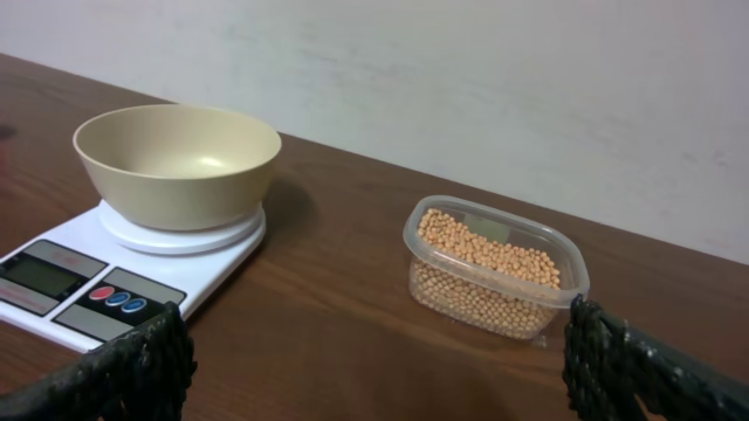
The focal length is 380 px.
Operator: What's the spacing between the jaw tips and the white scale located at <91, 276>?
Robot: 11.5 inches.
Operator: How far does the display located at <32, 274> sit from the gripper fingertips?
Robot: I estimate 12.5 inches.
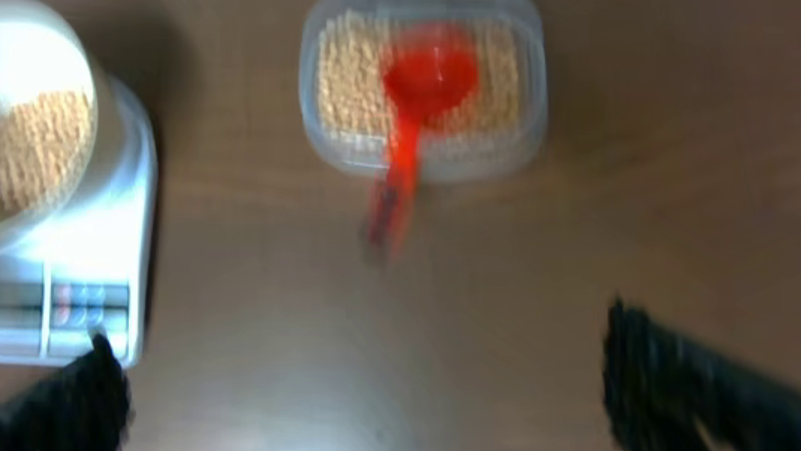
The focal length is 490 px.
Operator: What's the spacing between the jaw tips and the red plastic scoop located at <431, 74>?
Robot: 11.0 inches.
Operator: How far does the white scale located at <56, 291> sit from the gripper fingertips?
Robot: I estimate 14.2 inches.
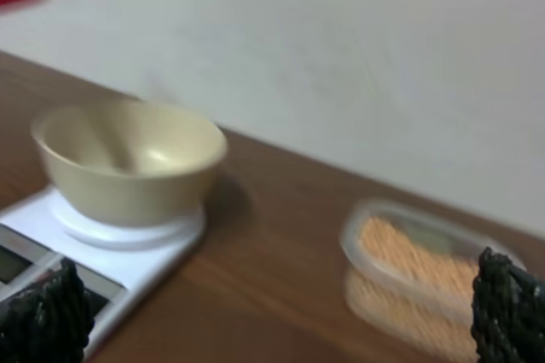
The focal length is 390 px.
Operator: What's the spacing between the jaw tips and the white scale located at <6, 252>?
Robot: 12.3 inches.
Operator: How far does the bowl located at <133, 152> sit from the gripper fingertips?
Robot: I estimate 14.7 inches.
